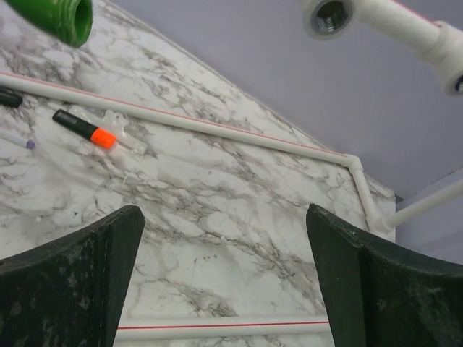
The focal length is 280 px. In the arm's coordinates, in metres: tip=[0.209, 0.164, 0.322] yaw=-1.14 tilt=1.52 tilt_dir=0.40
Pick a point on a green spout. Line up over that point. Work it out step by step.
Green spout: pixel (66, 19)
Where the gripper would land: (142, 318)
Offset right in the picture ≈ -0.078 m
Offset up in the picture ≈ 0.024 m
Picture right, in the arm's axes = (cos(yaw), sin(yaw)) = (cos(-1.14), sin(-1.14)) = (0.418, -0.909)
Picture up, in the arm's axes = (-sin(yaw), cos(yaw)) = (0.909, 0.418)
Move = offset right × picture right + offset up × picture up = -0.078 × (0.418, -0.909) + 0.024 × (0.909, 0.418) = (-0.011, 0.081) m
Goal = tip + move = (0.209, 0.164) + (-0.011, 0.081) = (0.198, 0.245) m
Distance to move = √((-0.011)² + 0.081²) = 0.082 m
Lined up already (within 0.02 m)? 0.082 ≥ 0.02, so no
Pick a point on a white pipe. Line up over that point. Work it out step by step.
White pipe: pixel (227, 327)
Where the gripper would land: (142, 318)
Offset right in the picture ≈ 0.121 m
Offset up in the picture ≈ -0.004 m
Picture right, in the arm's axes = (cos(yaw), sin(yaw)) = (cos(-1.14), sin(-1.14)) = (0.418, -0.909)
Picture up, in the arm's axes = (-sin(yaw), cos(yaw)) = (0.909, 0.418)
Move = offset right × picture right + offset up × picture up = 0.121 × (0.418, -0.909) + (-0.004) × (0.909, 0.418) = (0.047, -0.112) m
Goal = tip + move = (0.209, 0.164) + (0.047, -0.112) = (0.256, 0.052) m
Distance to move = √(0.047² + (-0.112)²) = 0.121 m
Lined up already (within 0.02 m)? 0.121 ≥ 0.02, so no
